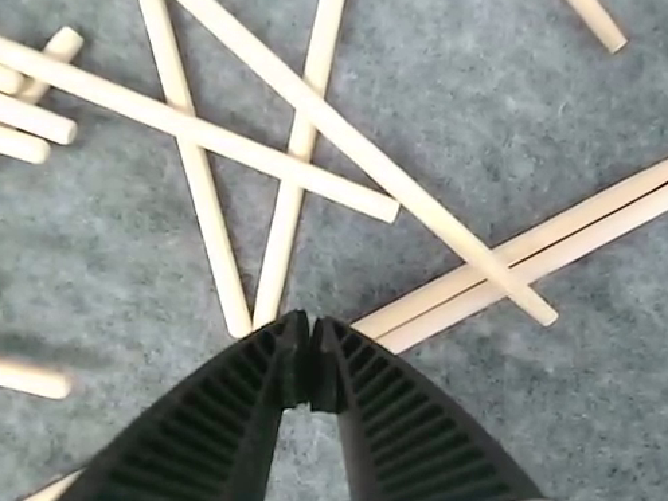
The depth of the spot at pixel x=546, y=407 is 15.5cm.
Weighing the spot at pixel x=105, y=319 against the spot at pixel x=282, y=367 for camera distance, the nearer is the spot at pixel x=282, y=367.
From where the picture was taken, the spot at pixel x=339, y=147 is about 14.7cm away.
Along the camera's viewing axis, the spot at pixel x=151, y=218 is 14.6cm out.
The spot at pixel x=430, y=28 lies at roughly 14.8cm from the camera.
